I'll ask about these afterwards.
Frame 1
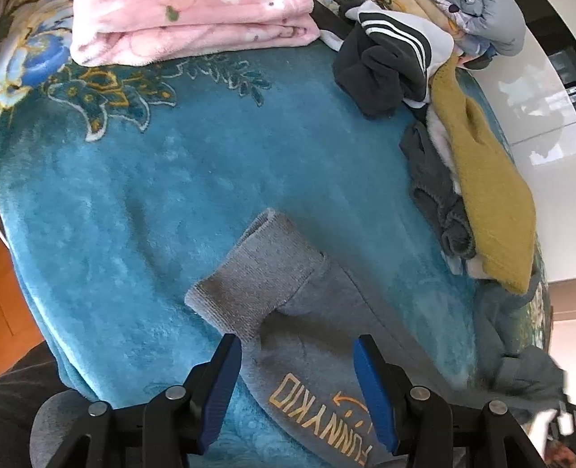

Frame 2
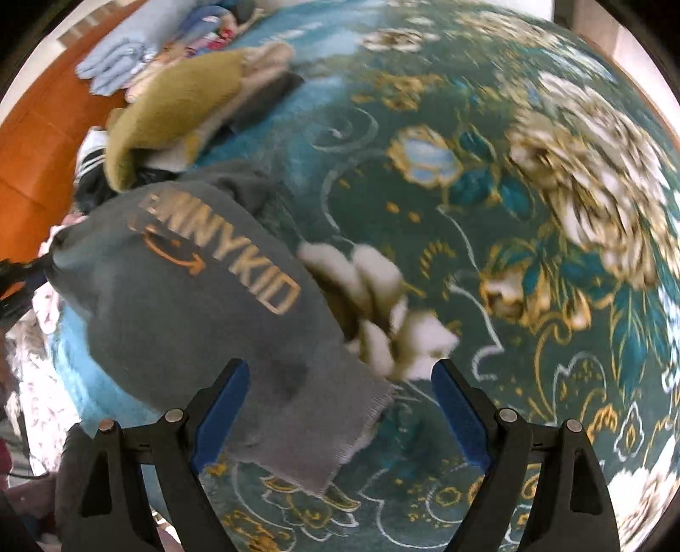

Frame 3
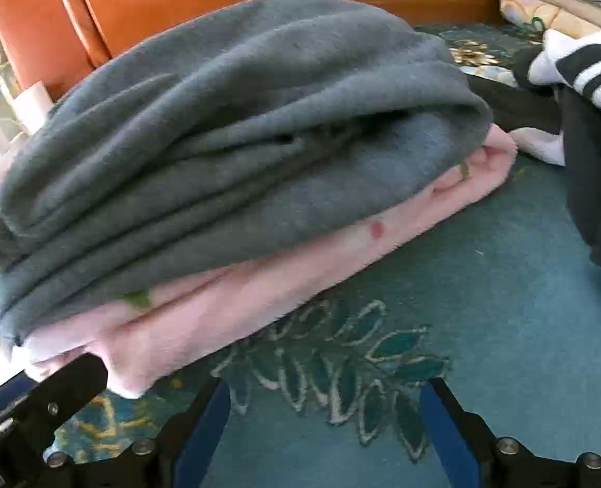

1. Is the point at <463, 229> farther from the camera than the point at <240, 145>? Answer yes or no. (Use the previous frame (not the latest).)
no
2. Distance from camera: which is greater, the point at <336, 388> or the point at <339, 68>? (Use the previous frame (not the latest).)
I think the point at <339, 68>.
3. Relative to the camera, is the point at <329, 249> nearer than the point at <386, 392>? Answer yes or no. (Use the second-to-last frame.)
no
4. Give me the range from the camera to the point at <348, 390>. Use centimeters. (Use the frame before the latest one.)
The point at <348, 390> sits about 15.4 cm away.
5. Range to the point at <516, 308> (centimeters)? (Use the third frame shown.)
Maybe 12.5 cm.
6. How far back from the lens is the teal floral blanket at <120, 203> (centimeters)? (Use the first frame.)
About 16.8 cm from the camera.
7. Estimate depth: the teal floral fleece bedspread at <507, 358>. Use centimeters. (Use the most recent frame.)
Close to 11.1 cm.
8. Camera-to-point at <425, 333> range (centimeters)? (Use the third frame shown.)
I'd say 12.8 cm.
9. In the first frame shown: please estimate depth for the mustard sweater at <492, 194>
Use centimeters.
29.9 cm, roughly.
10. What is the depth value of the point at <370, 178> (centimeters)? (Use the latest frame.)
12.5 cm from the camera.
